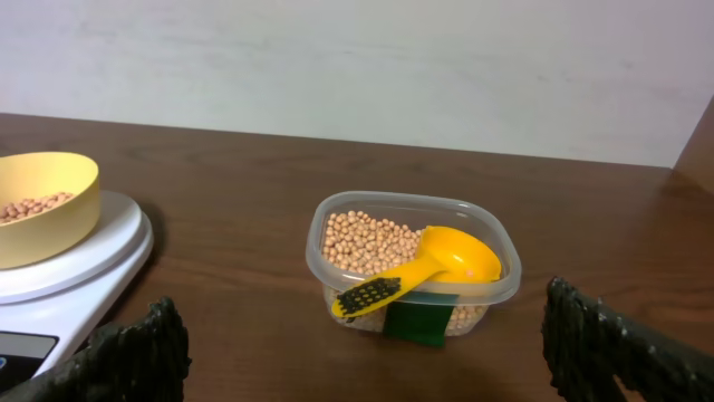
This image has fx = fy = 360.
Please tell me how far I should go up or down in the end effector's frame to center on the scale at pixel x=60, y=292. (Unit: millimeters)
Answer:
down by 106 mm
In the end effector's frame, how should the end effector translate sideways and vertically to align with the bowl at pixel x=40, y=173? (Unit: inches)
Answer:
left by 11.1 in / down by 1.6 in
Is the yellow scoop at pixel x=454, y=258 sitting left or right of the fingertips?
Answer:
right
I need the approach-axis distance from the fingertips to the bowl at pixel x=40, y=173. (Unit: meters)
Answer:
0.228 m
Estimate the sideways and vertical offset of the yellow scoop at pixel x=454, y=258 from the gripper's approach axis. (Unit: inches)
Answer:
right by 3.2 in / down by 3.8 in
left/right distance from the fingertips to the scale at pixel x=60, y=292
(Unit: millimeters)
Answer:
left by 223 mm
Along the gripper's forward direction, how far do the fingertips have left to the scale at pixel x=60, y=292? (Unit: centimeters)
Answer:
14.5 cm
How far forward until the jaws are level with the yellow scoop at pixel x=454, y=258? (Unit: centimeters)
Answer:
17.8 cm
